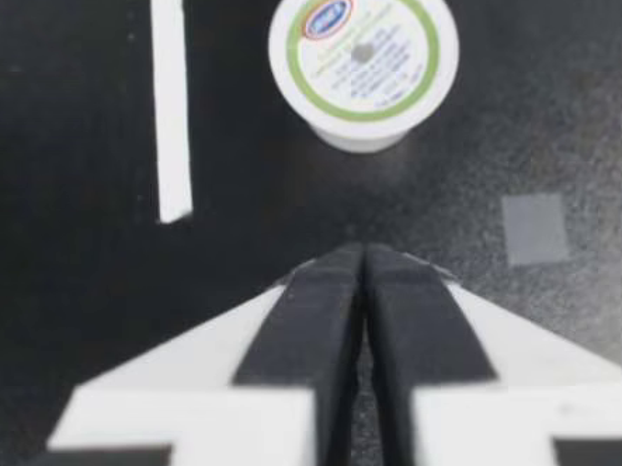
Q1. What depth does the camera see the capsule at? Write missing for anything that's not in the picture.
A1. 23.7 cm.

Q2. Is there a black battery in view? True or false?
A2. False.

